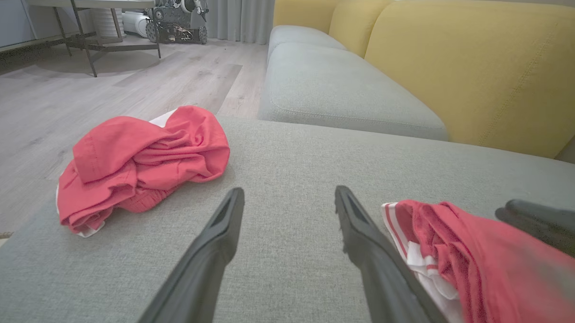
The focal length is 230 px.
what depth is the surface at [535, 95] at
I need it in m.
Maybe 0.554 m.
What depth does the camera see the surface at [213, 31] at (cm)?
Around 341.8 cm.
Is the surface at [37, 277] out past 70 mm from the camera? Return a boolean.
true
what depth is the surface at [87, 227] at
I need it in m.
The surface at [87, 227] sits about 0.211 m away.
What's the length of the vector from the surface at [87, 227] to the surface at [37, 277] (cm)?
Just about 5.2 cm.
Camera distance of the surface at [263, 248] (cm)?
About 21.8 cm from the camera.
